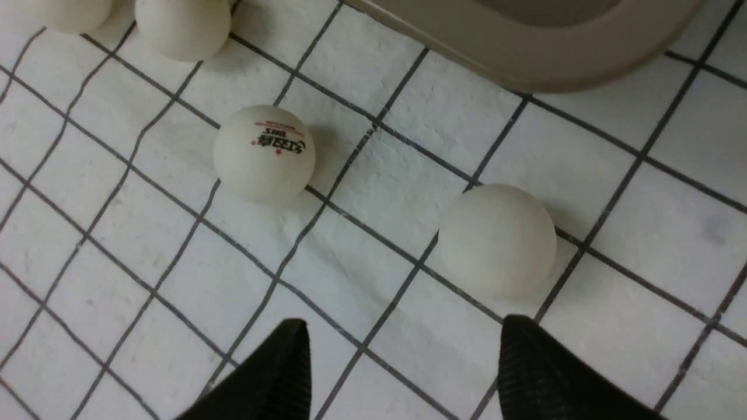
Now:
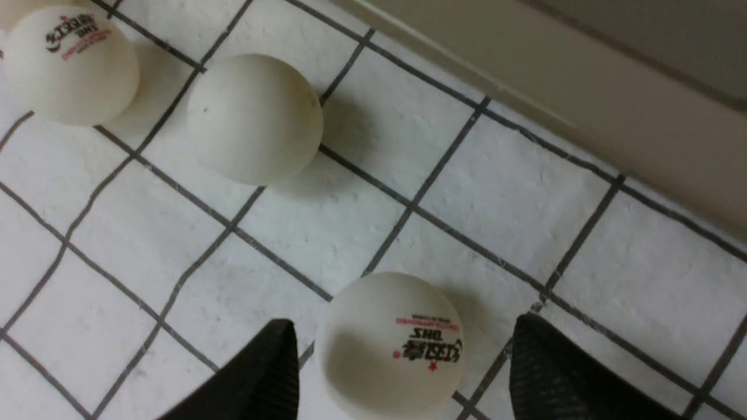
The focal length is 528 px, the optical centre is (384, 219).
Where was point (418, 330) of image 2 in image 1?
[268, 129]
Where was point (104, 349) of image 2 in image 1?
[93, 187]
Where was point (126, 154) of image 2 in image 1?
[106, 54]
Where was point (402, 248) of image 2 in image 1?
[287, 102]
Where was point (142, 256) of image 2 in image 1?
[117, 123]
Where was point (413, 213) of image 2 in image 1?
[295, 78]
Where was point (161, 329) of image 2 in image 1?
[130, 170]
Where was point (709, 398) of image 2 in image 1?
[475, 181]
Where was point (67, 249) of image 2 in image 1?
[68, 123]
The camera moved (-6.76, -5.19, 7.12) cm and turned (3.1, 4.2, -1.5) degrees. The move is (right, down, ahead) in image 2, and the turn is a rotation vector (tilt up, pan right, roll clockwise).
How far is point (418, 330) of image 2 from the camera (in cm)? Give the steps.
In image 1: (268, 129)
Lens distortion: small
Corrected for the turn = (268, 129) rotated by (-3.1, -4.2, 1.5) degrees = (230, 153)
Parallax in x = 230 - 418 = -188 px
Pixels from centre = 230 - 384 = -154 px
Depth = (focal length * move right - pixels from centre * move ahead) / parallax = (528 * (-6.76) - (-154) * 7.12) / (-188) = (-3569.28 - (-1096.48)) / (-188) = -2472.8 / (-188) = 13.2 cm
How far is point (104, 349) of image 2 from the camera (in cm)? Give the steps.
In image 1: (93, 187)
Lens distortion: small
Corrected for the turn = (93, 187) rotated by (-3.1, -4.2, 1.5) degrees = (42, 206)
Parallax in y = 206 - 349 = -143 px
Pixels from centre = 206 - 219 = -13 px
Depth = (focal length * move down - pixels from centre * move ahead) / parallax = (528 * (-5.19) - (-13) * 7.12) / (-143) = (-2740.32 - (-92.56)) / (-143) = -2647.76 / (-143) = 18.5 cm
